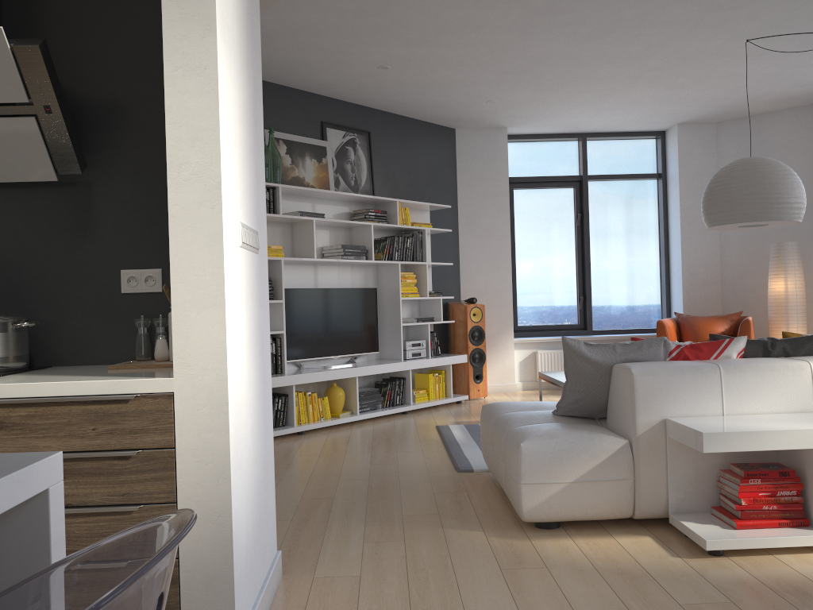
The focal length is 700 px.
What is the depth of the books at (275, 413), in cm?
570.4
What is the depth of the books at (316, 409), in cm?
596.8
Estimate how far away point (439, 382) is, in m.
7.23
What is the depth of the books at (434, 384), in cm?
711.7
